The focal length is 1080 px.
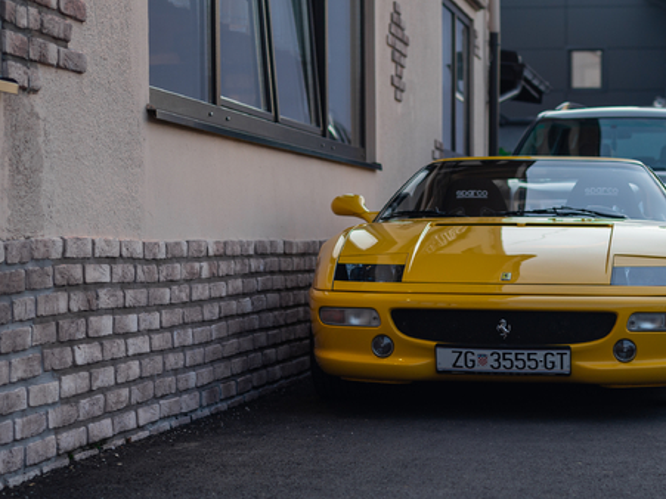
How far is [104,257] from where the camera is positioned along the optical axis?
448 cm

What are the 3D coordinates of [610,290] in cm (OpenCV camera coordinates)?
(127, 19, 488)

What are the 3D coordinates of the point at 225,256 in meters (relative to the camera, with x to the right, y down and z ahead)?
(-0.57, 0.04, 5.71)

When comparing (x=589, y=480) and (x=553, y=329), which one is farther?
(x=553, y=329)

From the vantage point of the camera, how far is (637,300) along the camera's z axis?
4844mm

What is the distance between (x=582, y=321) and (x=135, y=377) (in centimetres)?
202

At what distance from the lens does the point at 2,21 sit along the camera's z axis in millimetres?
3916

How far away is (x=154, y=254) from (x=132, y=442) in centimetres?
84

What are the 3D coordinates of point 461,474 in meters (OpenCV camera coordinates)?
(0.48, 0.84, 3.98)

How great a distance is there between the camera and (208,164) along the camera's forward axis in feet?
18.4

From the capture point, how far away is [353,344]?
5.13 m

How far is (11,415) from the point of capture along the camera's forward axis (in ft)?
12.5

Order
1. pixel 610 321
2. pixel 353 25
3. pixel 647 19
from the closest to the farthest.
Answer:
pixel 610 321 < pixel 353 25 < pixel 647 19

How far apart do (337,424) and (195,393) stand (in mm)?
712

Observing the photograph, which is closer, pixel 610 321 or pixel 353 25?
pixel 610 321

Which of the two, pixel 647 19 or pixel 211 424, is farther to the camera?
pixel 647 19

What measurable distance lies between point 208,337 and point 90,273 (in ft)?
3.87

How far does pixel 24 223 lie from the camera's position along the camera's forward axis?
400 cm

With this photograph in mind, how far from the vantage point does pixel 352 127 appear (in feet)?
28.2

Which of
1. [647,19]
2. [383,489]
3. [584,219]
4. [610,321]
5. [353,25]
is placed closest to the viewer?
[383,489]

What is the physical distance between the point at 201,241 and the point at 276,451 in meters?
1.36

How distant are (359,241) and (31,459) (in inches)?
84.1

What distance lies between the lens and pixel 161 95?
5.18 meters
